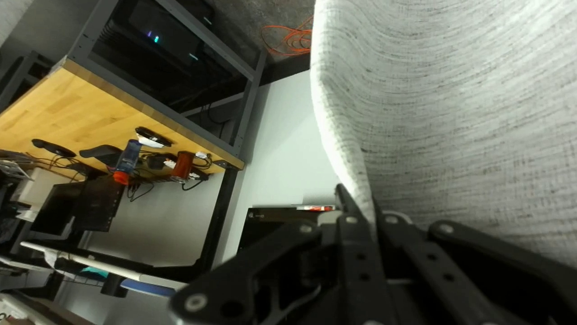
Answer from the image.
<question>Depth to point column 156, row 124, please. Report lengths in meters. Reply in plain English.</question>
<answer>The camera is separated from point column 156, row 124 by 1.62 m.</answer>
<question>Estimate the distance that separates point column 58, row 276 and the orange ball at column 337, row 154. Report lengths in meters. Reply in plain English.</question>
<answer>I can't spot any orange ball.</answer>
